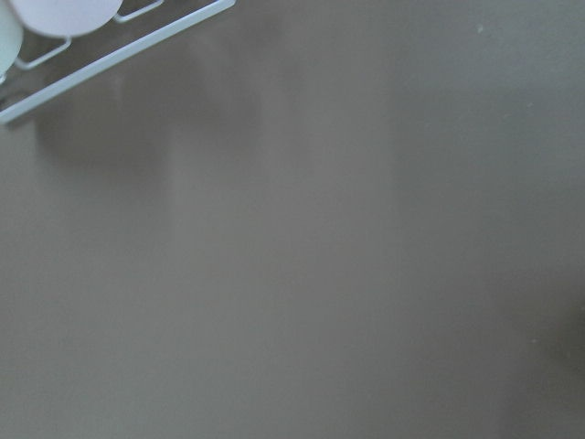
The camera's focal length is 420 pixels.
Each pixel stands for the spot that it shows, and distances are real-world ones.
As the crow flies, the spot at x=132, y=413 to the spot at x=375, y=374 is 211mm.
From the viewpoint of this photo, the spot at x=215, y=16 is 402mm away.
The distance of the spot at x=530, y=409 from the spot at x=344, y=80 is about 342mm.
The z-distance from the camera to the spot at x=501, y=219 is 394mm.
From the viewpoint of this photo, the spot at x=333, y=232 is 385mm away.
The spot at x=132, y=413 lies at roughly 358mm from the camera.
The spot at x=530, y=409 appears at a camera distance of 374mm.
Measured from the camera, the spot at x=344, y=80 is 402mm away.
